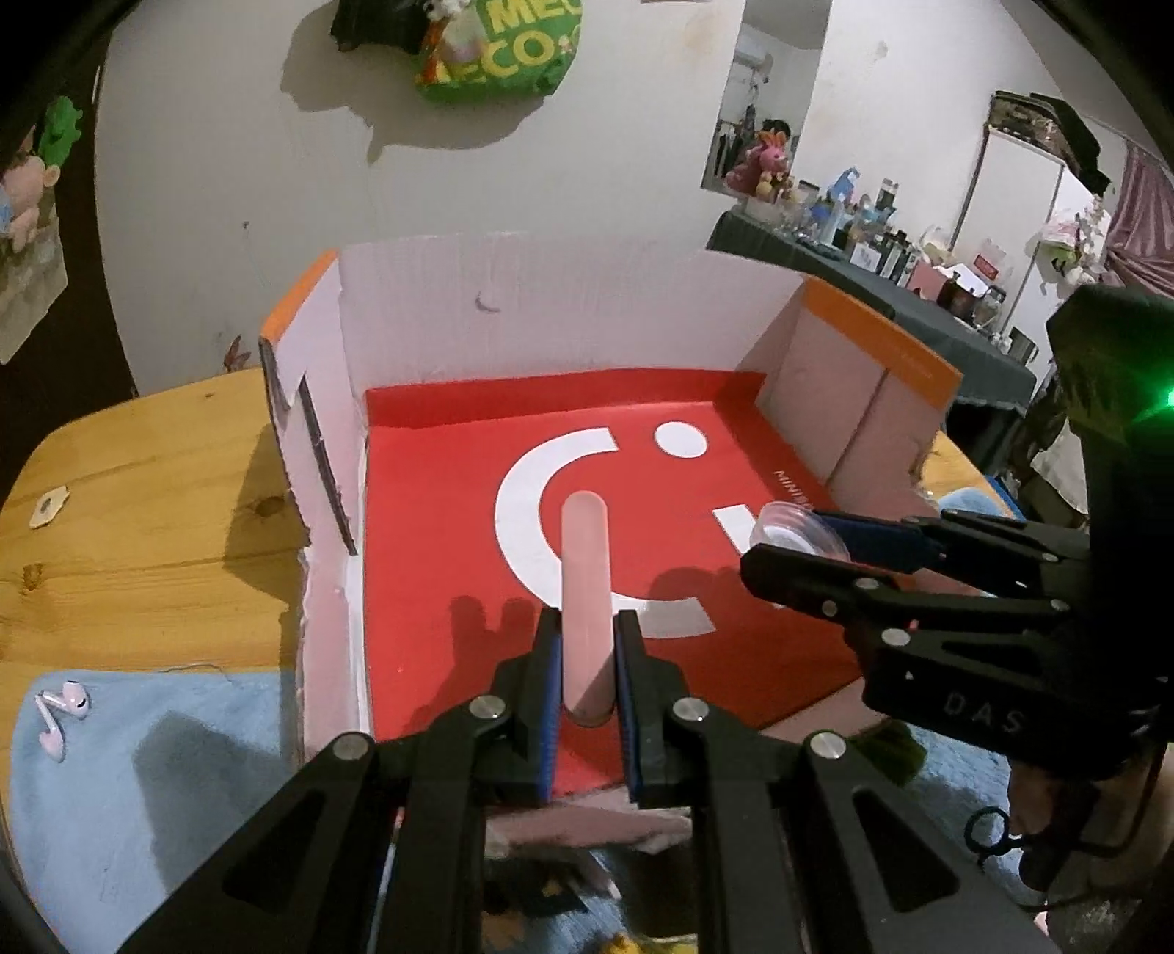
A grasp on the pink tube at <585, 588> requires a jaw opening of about 1.3 cm.
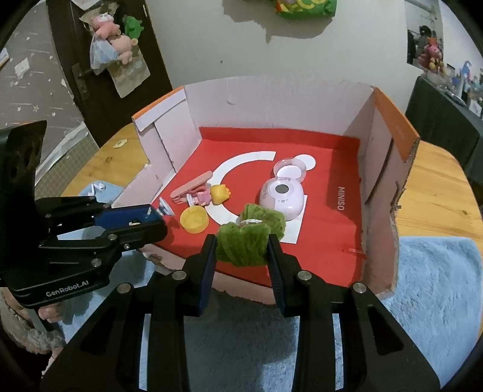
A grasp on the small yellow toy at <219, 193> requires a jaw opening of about 2.3 cm.
